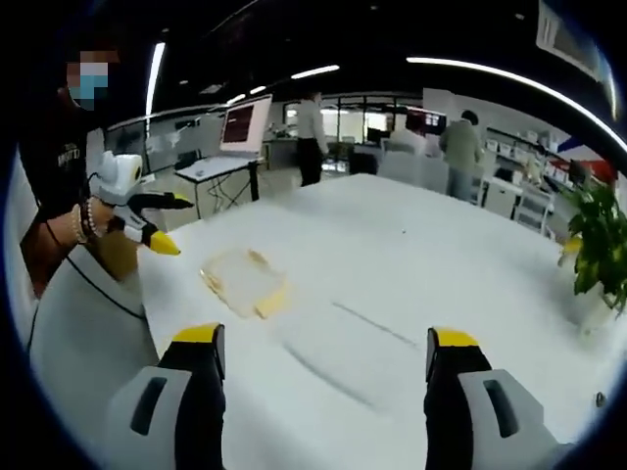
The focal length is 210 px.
Need the farther of the spot at (483, 200) and the spot at (447, 272) from the camera.
=> the spot at (483, 200)
Please tell me the depth of the spot at (474, 216) as seen from the camera. [centimetres]
=> 69.0 cm
Checking: how far is the spot at (248, 393) from my camera right now, in centimetres?
=> 17.8 cm
Estimate the camera's range to the spot at (266, 348). [centimetres]
=> 23.8 cm
